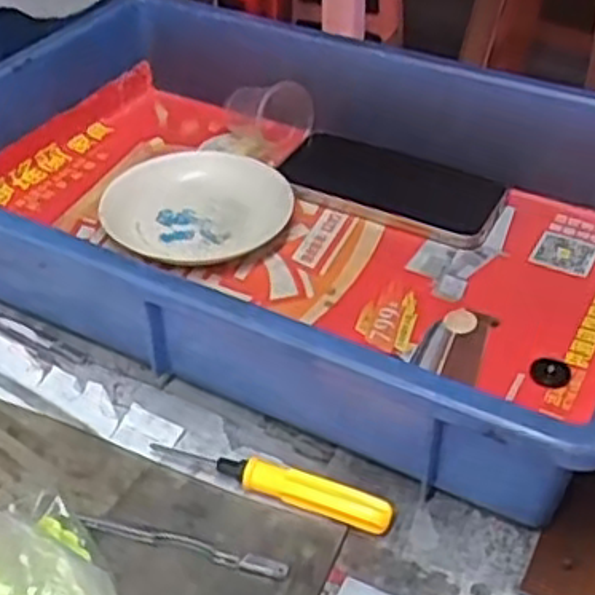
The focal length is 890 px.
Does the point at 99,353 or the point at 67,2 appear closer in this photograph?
the point at 99,353

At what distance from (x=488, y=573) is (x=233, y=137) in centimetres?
36.4

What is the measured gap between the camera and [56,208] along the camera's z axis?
577 mm

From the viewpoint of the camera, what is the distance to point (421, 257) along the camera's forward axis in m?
0.538

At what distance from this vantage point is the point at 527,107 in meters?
0.560

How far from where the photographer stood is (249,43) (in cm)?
62.8

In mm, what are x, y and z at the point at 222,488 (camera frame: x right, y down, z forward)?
(-35, 88, 411)

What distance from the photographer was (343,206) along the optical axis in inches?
22.59

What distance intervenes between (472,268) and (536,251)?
0.144ft

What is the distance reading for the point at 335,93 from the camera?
626 mm

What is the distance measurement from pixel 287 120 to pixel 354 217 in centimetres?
10.7

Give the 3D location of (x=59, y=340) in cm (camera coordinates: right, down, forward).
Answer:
(-13.0, 2.4, 48.6)

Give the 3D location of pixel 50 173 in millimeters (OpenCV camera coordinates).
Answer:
(-170, -85, 608)

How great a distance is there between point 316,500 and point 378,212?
0.732 ft

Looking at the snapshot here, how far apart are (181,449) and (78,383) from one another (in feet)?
0.231

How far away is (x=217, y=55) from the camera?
64.6 centimetres

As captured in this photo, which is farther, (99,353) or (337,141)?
(337,141)

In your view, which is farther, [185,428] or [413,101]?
[413,101]

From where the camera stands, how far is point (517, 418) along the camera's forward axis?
0.347 meters

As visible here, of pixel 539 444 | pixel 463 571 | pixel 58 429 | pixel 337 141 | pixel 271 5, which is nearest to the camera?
pixel 539 444

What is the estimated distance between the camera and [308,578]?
1.238ft

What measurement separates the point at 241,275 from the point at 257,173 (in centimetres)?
8.8

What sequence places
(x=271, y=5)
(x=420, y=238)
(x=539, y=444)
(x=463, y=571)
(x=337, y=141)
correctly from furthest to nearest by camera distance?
(x=271, y=5)
(x=337, y=141)
(x=420, y=238)
(x=463, y=571)
(x=539, y=444)
